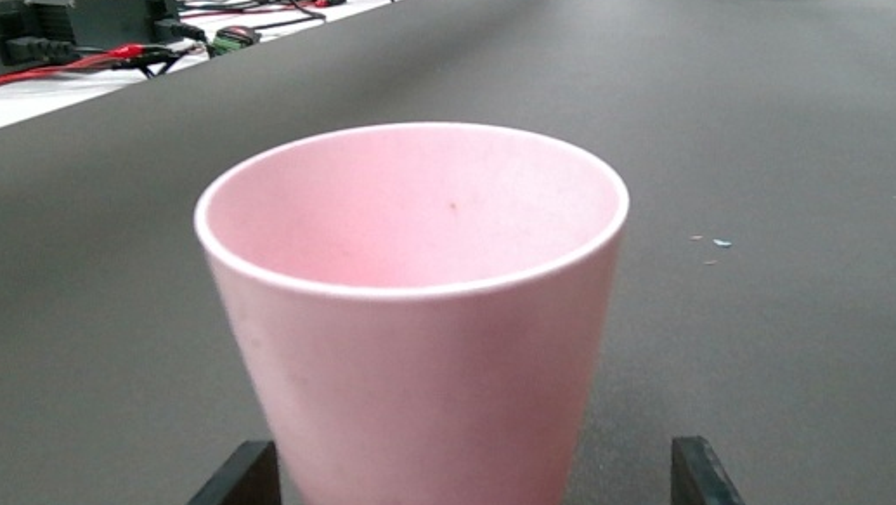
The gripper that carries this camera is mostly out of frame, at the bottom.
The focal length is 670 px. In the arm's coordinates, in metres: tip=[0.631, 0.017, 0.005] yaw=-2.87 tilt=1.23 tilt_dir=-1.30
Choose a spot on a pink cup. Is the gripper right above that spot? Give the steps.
Pink cup: pixel (415, 275)
Spot straight below the gripper: (480, 487)
Offset right in the picture ≈ -0.015 m
Offset up in the picture ≈ 0.020 m
Picture right, in the arm's axes = (cos(yaw), sin(yaw)) = (cos(-2.87), sin(-2.87)) = (-0.963, -0.268)
Picture up, in the arm's axes = (-sin(yaw), cos(yaw)) = (0.268, -0.963)
Move = offset right × picture right + offset up × picture up = -0.015 × (-0.963, -0.268) + 0.020 × (0.268, -0.963) = (0.020, -0.015) m
Target = tip + move = (0.631, 0.017) + (0.020, -0.015) = (0.651, 0.002) m
Distance to move = √(0.020² + (-0.015)²) = 0.025 m
Lined up (within 0.02 m)? 0.025 ≥ 0.02, so no
